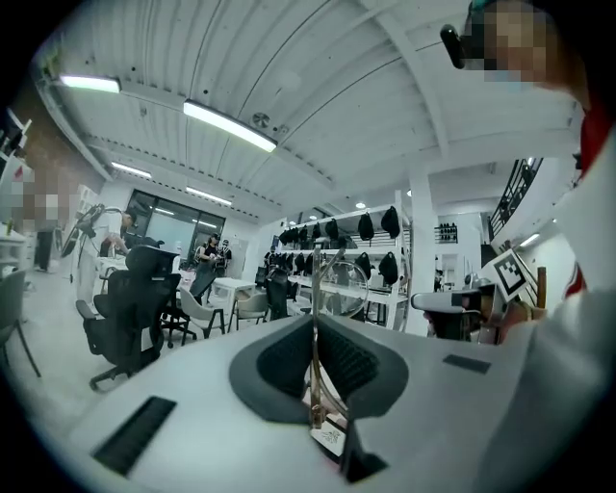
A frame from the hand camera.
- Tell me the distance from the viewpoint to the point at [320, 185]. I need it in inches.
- About 100.7 inches
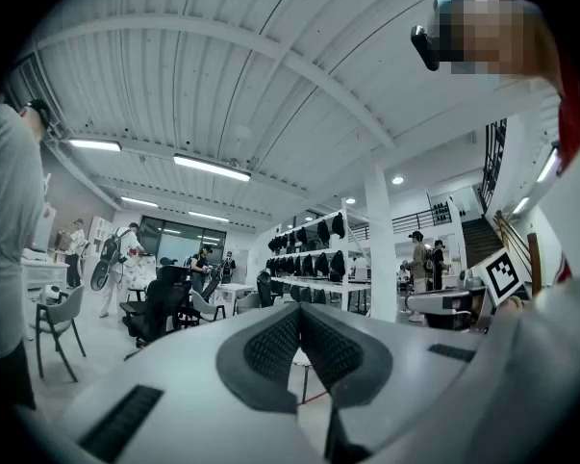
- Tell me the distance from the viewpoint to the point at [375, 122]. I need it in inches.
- About 47.8 inches
